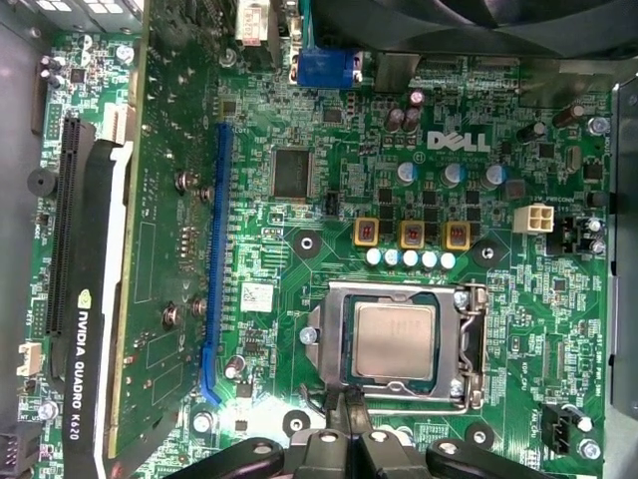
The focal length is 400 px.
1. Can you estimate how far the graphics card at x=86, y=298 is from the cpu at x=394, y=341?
11.0 cm.
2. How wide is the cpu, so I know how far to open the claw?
3.2 cm.
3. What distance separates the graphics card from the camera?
9.6 cm.
